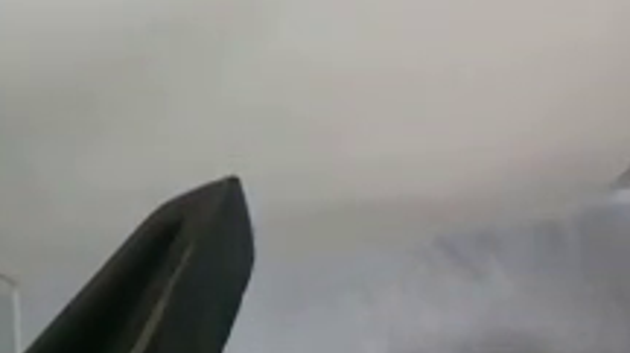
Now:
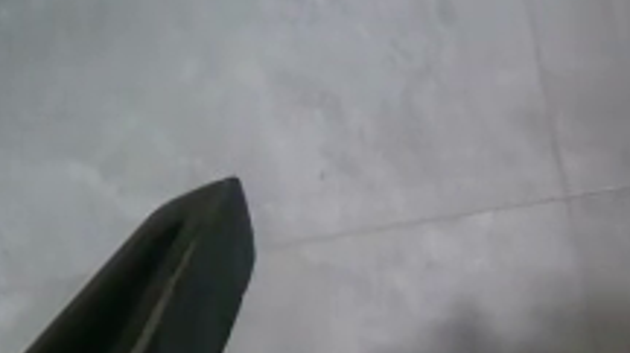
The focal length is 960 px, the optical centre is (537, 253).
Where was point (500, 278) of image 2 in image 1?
out of view
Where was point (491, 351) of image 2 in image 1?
out of view
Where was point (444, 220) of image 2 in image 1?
out of view
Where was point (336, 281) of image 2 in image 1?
out of view
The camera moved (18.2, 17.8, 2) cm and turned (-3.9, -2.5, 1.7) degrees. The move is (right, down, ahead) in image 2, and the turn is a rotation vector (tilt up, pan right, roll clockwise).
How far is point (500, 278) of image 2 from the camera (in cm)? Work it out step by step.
Match in image 1: out of view, so can't triangulate
Depth ≈ 77.9 cm
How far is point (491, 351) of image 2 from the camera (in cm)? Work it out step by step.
Match in image 1: out of view, so can't triangulate
Depth ≈ 76.8 cm
